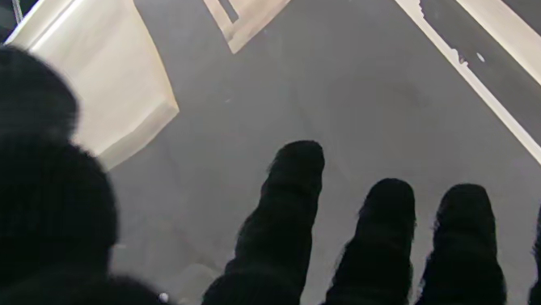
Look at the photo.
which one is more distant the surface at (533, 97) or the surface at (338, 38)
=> the surface at (338, 38)
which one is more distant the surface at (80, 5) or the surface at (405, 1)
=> the surface at (80, 5)
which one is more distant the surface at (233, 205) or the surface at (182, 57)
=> the surface at (182, 57)
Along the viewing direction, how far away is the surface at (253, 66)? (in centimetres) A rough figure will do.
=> approximately 76 centimeters
